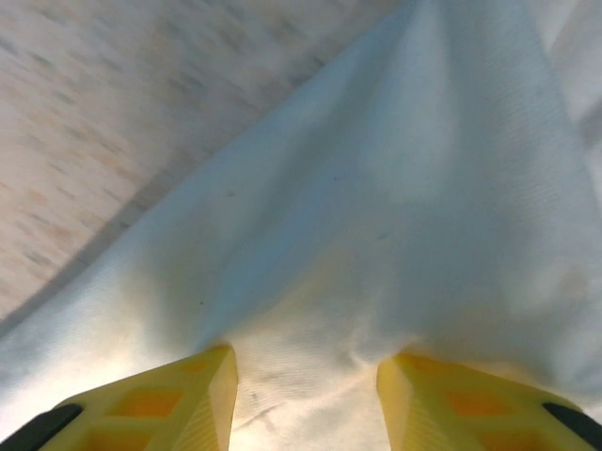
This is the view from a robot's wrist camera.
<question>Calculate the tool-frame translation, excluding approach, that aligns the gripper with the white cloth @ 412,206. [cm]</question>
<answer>2.2cm to the right, 4.2cm up</answer>
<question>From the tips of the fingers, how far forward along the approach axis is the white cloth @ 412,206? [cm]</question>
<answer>0.5cm</answer>
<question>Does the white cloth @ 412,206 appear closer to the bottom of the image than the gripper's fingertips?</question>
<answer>no</answer>
